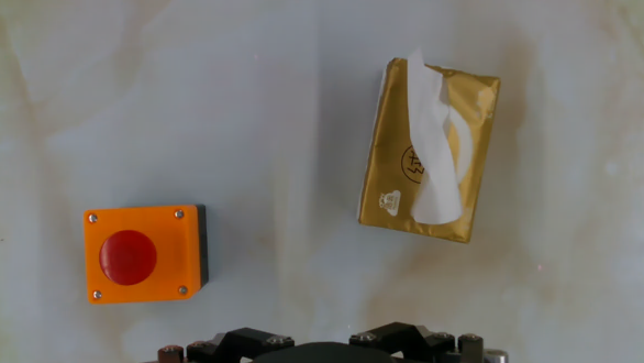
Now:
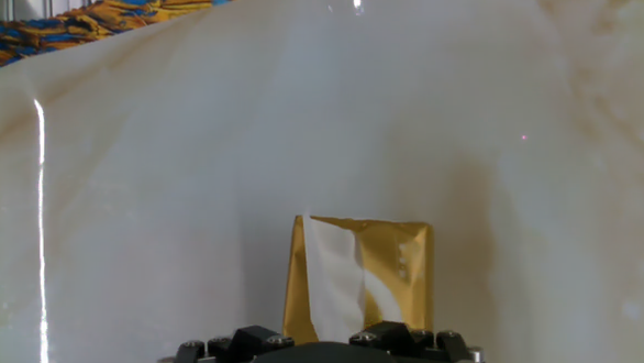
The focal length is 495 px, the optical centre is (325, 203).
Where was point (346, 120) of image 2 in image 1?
out of view
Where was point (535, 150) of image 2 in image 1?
[568, 39]
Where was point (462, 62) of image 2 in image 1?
out of view
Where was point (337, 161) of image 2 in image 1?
[412, 21]
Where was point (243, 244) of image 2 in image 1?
[322, 82]
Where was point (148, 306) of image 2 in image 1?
[231, 125]
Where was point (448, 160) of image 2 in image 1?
[503, 36]
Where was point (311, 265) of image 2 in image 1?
[413, 96]
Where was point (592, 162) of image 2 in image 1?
[606, 55]
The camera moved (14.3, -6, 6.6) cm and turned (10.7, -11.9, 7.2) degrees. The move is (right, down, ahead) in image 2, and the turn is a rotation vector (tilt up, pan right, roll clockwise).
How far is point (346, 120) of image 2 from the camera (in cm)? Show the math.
Match in image 1: out of view, so can't triangulate
Estimated depth ~ 37.5 cm
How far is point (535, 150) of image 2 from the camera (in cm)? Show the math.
Match in image 1: (568, 39)
Lens distortion: small
With the camera's turn undone = (568, 39) rotated by (-10.7, 11.9, -7.2) degrees = (675, 85)
Disparity in x = 675 - 535 = 140 px
Pixels from centre = 675 - 325 = 350 px
Depth = (focal length * move right - pixels from centre * move ahead) / disparity = (495 * 14.3 - 350 * 6.6) / 140 = (7078.5 - 2310) / 140 = 4768.5 / 140 = 34.1 cm
